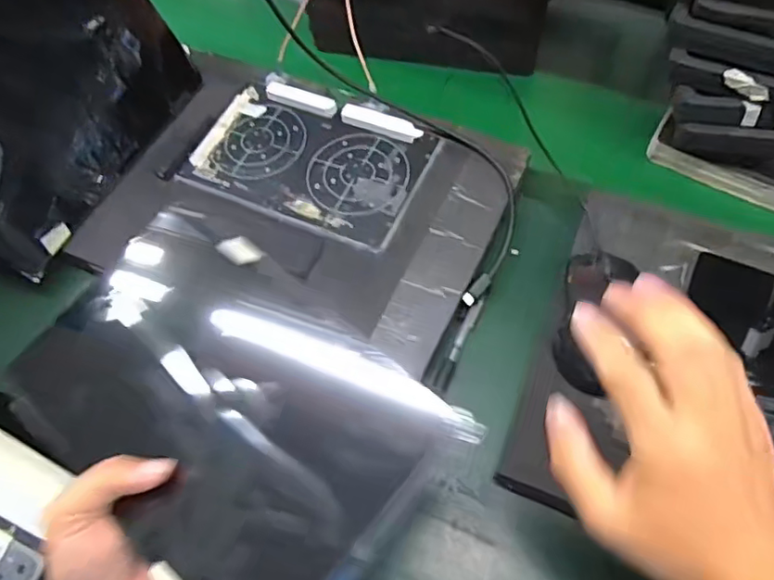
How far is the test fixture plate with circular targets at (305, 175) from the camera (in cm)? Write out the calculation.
Edges: (213, 122), (411, 195)
Real size: about 19.3 cm
Apparent size = sqrt((411 - 213)^2 + (195 - 122)^2) = 211 px
Focal length: about 590 px
Depth = focal length * real size / apparent size = 590 * 19.3 / 211 = 54.0 cm
